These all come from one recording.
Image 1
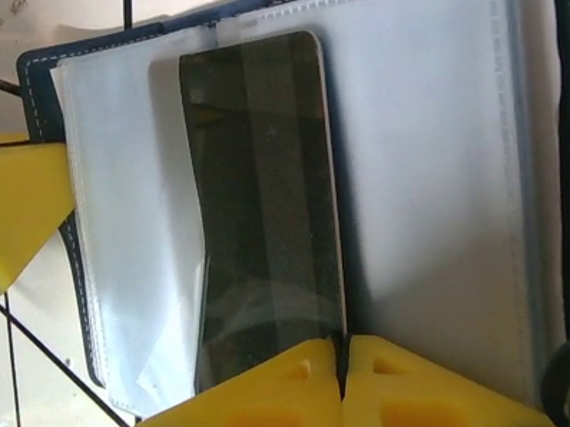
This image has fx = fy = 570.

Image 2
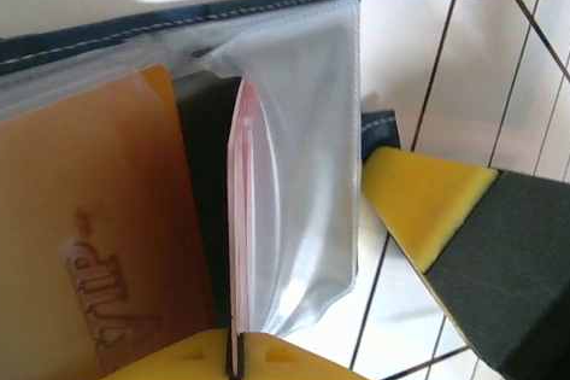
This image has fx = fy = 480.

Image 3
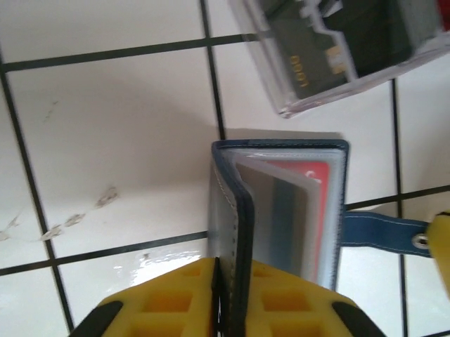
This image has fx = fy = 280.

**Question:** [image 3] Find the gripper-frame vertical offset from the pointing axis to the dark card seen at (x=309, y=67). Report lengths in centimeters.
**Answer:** Up by 5.8 centimetres

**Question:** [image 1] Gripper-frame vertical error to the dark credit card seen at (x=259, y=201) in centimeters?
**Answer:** Up by 2.1 centimetres

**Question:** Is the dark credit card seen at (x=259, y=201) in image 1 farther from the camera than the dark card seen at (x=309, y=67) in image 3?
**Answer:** No

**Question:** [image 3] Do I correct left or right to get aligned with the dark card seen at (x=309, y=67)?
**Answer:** Right

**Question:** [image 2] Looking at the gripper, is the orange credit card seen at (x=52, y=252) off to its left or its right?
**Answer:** Left

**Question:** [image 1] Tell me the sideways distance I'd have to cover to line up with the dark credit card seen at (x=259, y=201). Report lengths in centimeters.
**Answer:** Left by 1.5 centimetres

